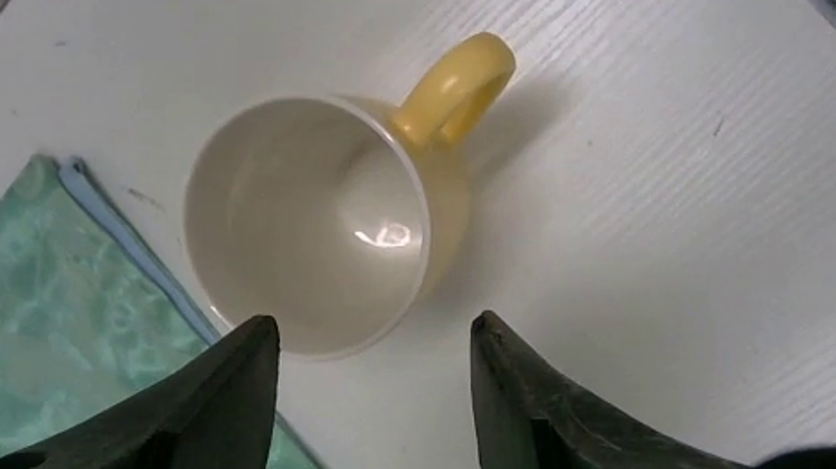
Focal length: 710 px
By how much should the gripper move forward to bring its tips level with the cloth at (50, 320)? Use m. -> 0.118
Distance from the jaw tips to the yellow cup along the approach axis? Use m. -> 0.125
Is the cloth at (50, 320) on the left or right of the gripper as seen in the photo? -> left
